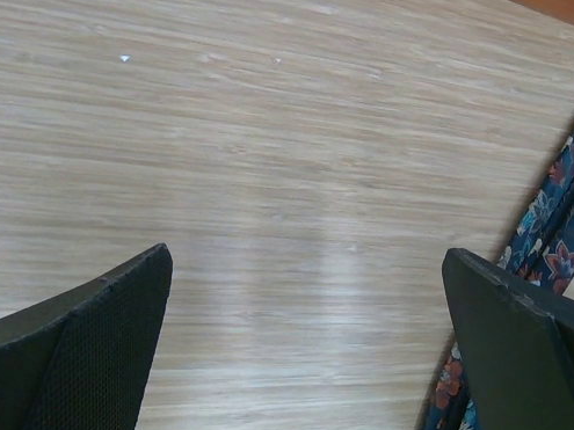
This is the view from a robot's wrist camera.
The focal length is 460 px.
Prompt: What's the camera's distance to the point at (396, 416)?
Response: About 10.2 inches

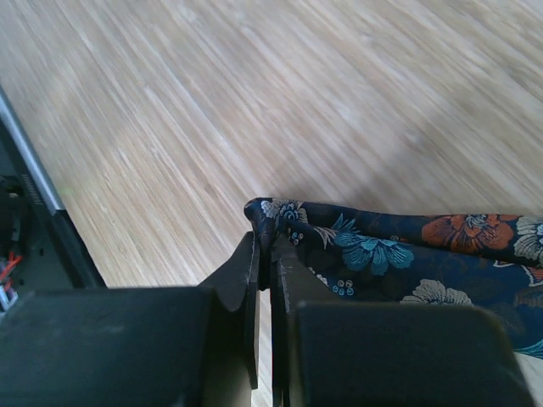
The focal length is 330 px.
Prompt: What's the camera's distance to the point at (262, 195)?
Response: About 6.6 inches

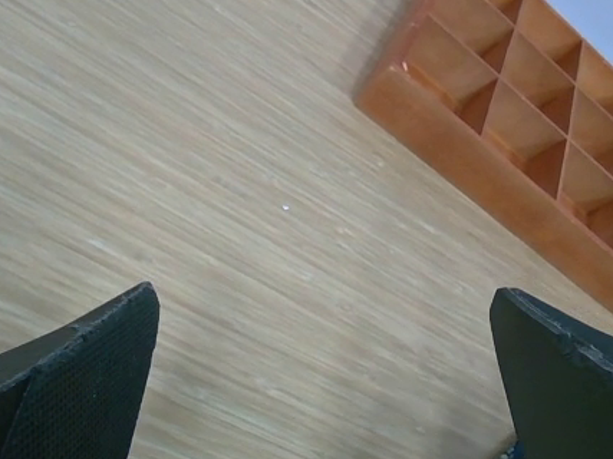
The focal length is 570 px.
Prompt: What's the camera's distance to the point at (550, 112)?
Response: About 20.7 inches

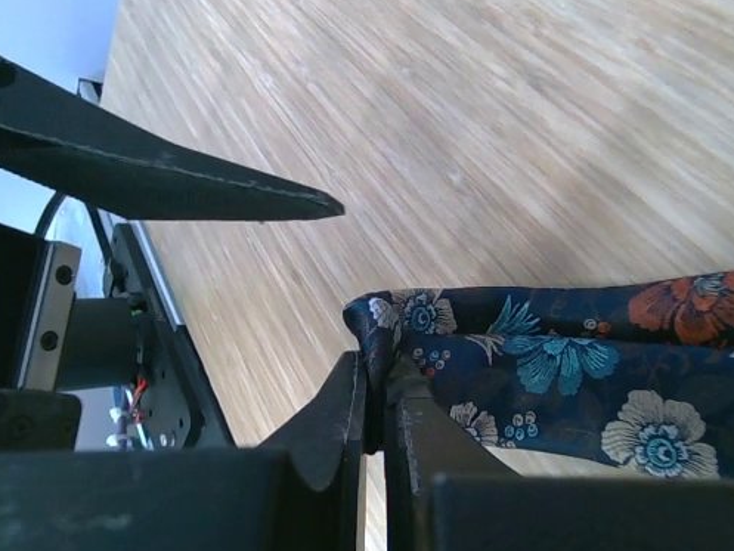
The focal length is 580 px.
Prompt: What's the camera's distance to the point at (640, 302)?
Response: About 5.3 inches

